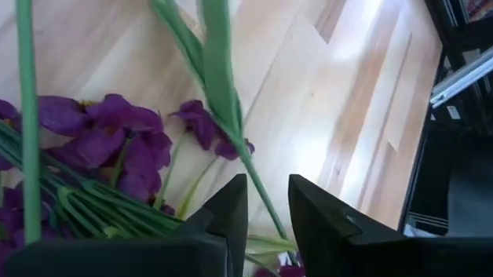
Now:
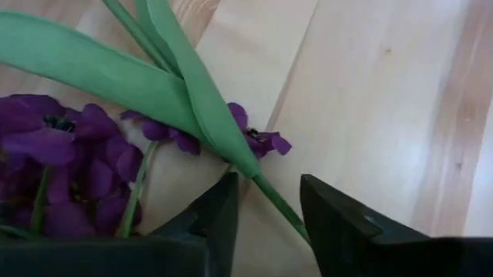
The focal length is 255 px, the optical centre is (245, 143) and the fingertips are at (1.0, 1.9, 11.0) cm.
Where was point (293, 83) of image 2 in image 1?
[254, 109]
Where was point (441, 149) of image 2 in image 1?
[331, 160]
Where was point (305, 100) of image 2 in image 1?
[261, 120]
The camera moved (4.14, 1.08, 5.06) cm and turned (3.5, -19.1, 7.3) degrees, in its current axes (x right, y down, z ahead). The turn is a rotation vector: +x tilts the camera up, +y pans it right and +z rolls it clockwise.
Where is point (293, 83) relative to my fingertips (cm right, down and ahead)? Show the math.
Same point in image 1: (254, 109)
Lens distortion: small
Without the rotation = (254, 109) rotated by (-3.5, 19.1, -7.3) degrees = (339, 116)
Parallax in x = 339 - 293 = 46 px
Pixels from centre = 339 - 245 = 94 px
Depth = (focal length * move right - pixels from centre * move ahead) / parallax = (255 * 4.14 - 94 * 5.06) / 46 = (1055.7 - 475.64) / 46 = 580.06 / 46 = 12.6 cm
Right of the camera = (x - centre x) * depth / focal length = (293 - 245) * 12.6 / 255 = 2.4 cm
Down from the camera = (y - centre y) * depth / focal length = (83 - 143) * 12.6 / 255 = -3.0 cm
From the fingertips = (right, down, depth) - fingertips = (2.4, -3.0, 12.6) - (1.0, 1.9, 11.0) = (1.4, -4.9, 1.6) cm
If I closed now, would that point be between the fingertips? no
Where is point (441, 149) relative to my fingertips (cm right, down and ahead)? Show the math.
Same point in image 1: (331, 160)
Lens distortion: small
Without the rotation = (331, 160) rotated by (-3.5, 19.1, -7.3) degrees = (446, 161)
Parallax in y = 161 - 149 = 12 px
Pixels from centre = 161 - 143 = 18 px
Depth = (focal length * move down - pixels from centre * move ahead) / parallax = (255 * 1.08 - 18 * 5.06) / 12 = (275.4 - 91.08) / 12 = 184.32 / 12 = 15.4 cm
Right of the camera = (x - centre x) * depth / focal length = (441 - 245) * 15.4 / 255 = 11.8 cm
Down from the camera = (y - centre y) * depth / focal length = (149 - 143) * 15.4 / 255 = 0.4 cm
From the fingertips = (right, down, depth) - fingertips = (11.8, 0.4, 15.4) - (1.0, 1.9, 11.0) = (10.8, -1.5, 4.4) cm
If I closed now, would that point be between the fingertips? no
